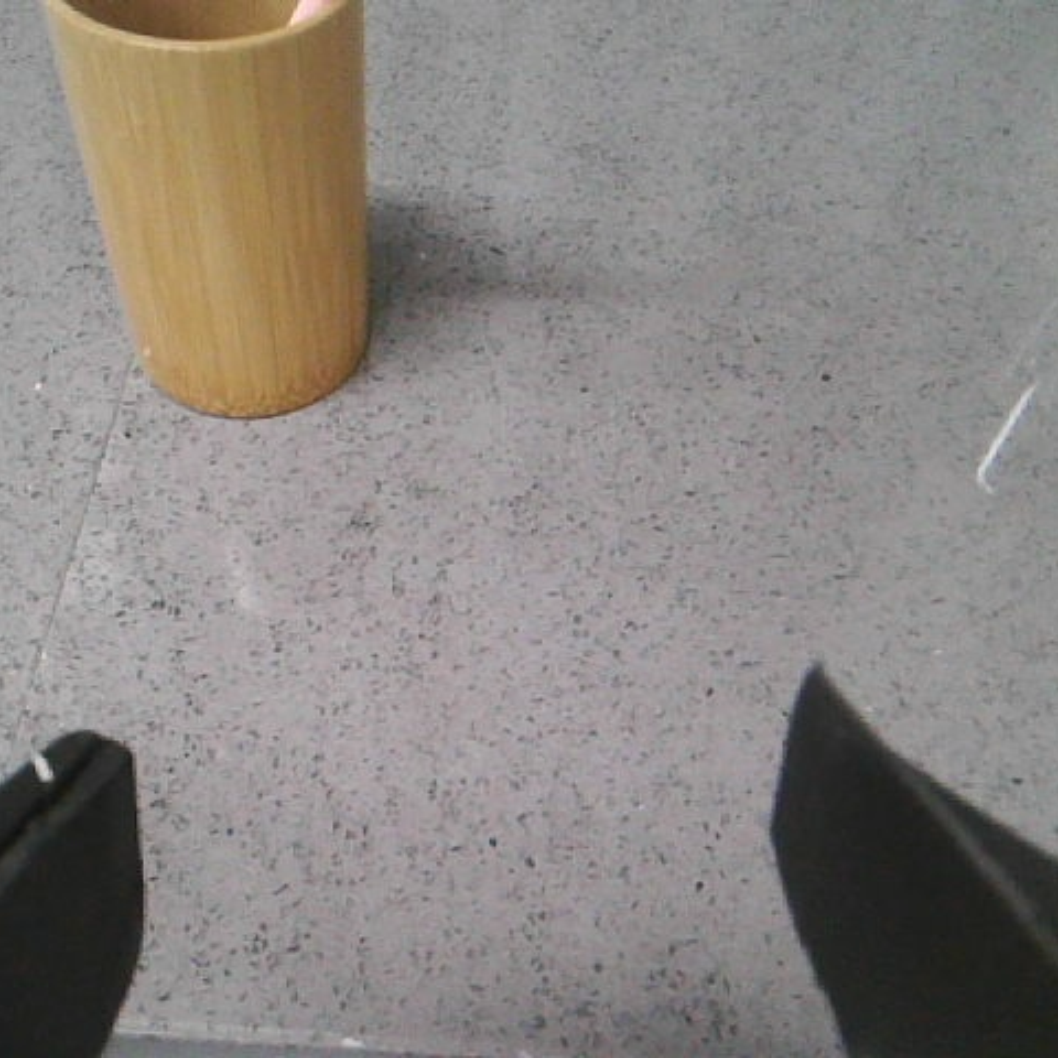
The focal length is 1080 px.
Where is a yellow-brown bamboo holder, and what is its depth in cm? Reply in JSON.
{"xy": [219, 111], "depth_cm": 26.3}
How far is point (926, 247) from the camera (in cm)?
41.2
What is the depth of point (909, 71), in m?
0.482
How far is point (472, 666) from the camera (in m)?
0.303
